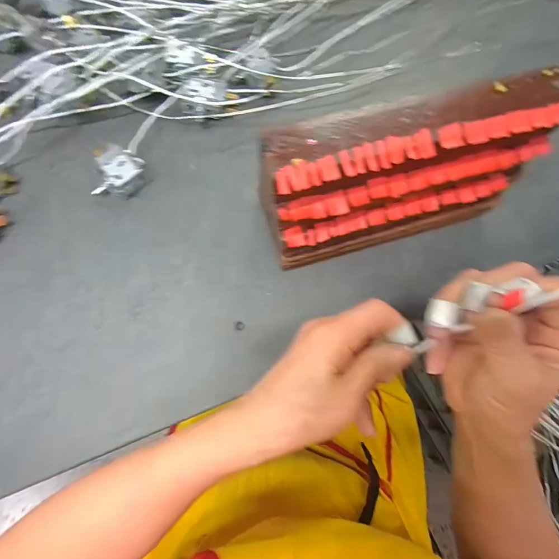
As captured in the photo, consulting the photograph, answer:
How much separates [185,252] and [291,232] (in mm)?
131

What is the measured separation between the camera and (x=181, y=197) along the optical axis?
368 mm

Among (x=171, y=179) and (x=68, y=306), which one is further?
(x=171, y=179)

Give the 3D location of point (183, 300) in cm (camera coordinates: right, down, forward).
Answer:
(-9.8, 2.1, 34.2)

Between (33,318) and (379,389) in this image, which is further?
(379,389)

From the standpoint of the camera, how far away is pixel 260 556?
20.9 centimetres

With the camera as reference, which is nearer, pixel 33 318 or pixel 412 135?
pixel 412 135

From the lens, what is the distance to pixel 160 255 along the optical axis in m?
0.353

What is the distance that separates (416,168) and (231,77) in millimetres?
271

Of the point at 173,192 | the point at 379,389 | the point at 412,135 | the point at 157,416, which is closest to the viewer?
the point at 412,135

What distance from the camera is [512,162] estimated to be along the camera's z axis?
0.843 feet

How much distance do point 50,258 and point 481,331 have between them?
0.387m

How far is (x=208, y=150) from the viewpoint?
14.94 inches

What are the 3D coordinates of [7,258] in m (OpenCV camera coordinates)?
(-0.277, -0.022, 0.351)

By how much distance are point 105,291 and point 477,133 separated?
0.357 meters

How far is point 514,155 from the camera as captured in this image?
25.8 centimetres

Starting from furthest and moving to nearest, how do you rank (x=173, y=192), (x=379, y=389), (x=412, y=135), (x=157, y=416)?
(x=379, y=389) > (x=173, y=192) > (x=157, y=416) > (x=412, y=135)

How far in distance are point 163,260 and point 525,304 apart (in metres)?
0.312

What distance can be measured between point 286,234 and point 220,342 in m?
0.131

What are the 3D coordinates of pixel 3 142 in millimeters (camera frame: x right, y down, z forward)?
(-280, -140, 348)

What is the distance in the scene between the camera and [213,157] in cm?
37.7

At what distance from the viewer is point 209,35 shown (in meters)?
0.408

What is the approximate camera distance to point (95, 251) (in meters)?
0.352
